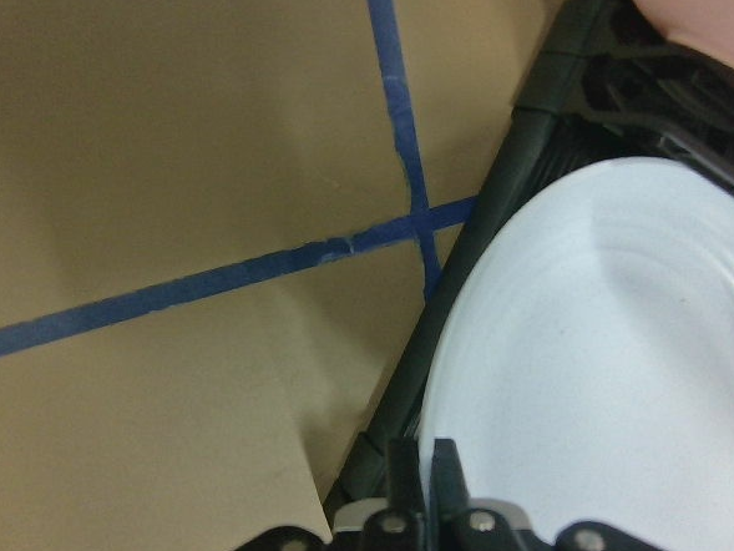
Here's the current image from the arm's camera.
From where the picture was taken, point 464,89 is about 22.6 centimetres away.
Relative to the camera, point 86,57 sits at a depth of 18.5 centimetres.
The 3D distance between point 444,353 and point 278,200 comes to 9.4 centimetres.
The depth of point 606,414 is 19.3 centimetres.
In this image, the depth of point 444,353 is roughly 15.5 centimetres.
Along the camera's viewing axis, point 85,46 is 18.4 centimetres out.
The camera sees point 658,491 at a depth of 20.4 centimetres.
